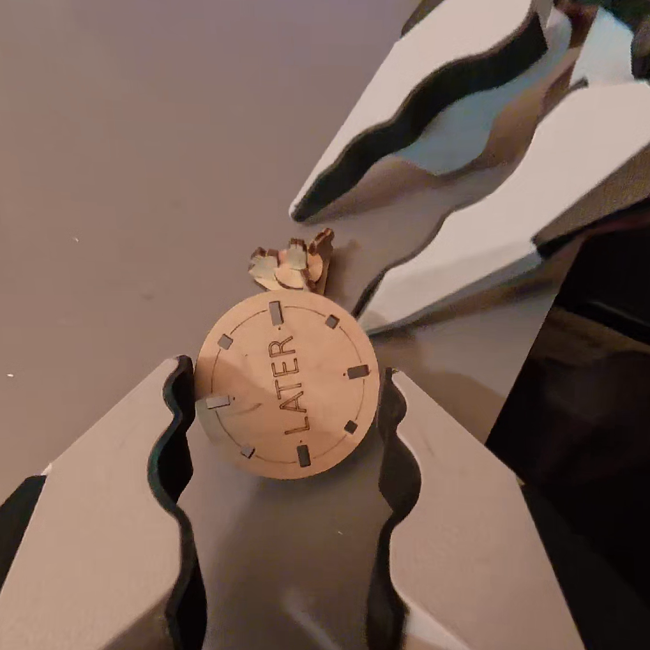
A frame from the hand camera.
Query: Looking at this photo, is the round wooden disc at <290, 387> farther from the camera than the point at <115, 556>? Answer yes or no.
Result: Yes.
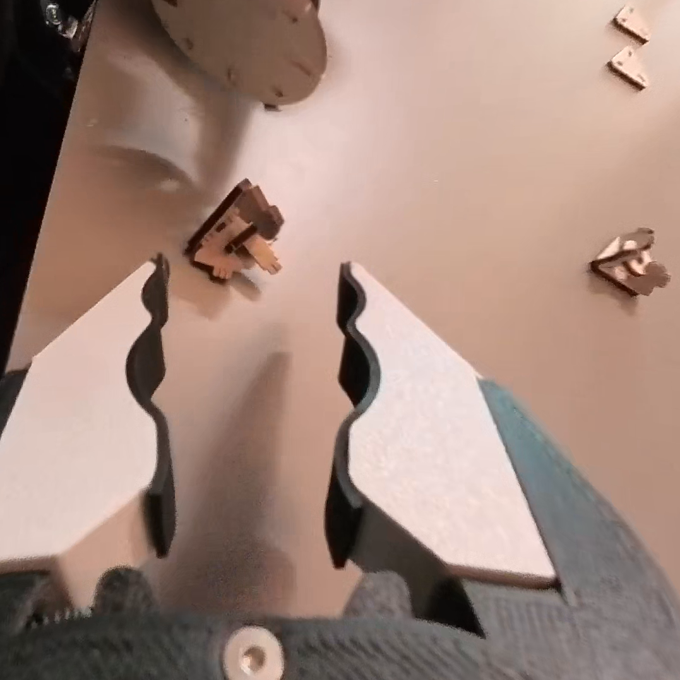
Query: Looking at this photo, is the pale grey table at <468, 161> farther from the camera than the point at <7, 98>? Answer yes or no.
Result: Yes.
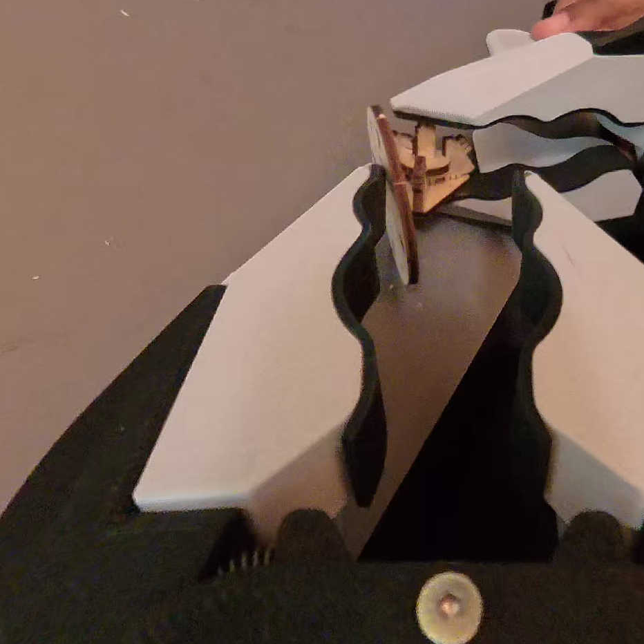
Query: Looking at this photo, is the point at <381, 186> farther from the camera than the disc at <402, 227>? Answer yes or no.
Result: No.
